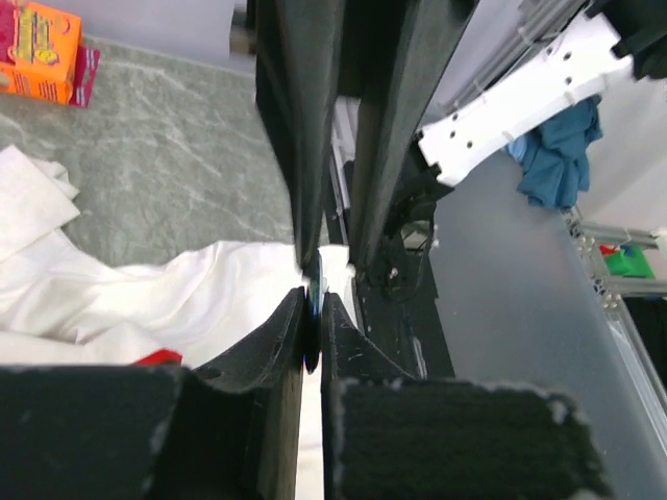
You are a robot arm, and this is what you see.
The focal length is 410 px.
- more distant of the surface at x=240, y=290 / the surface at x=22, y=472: surface at x=240, y=290
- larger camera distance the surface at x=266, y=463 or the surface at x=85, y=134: surface at x=85, y=134
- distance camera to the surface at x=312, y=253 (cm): 12.0
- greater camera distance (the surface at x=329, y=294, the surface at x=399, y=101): surface at x=329, y=294
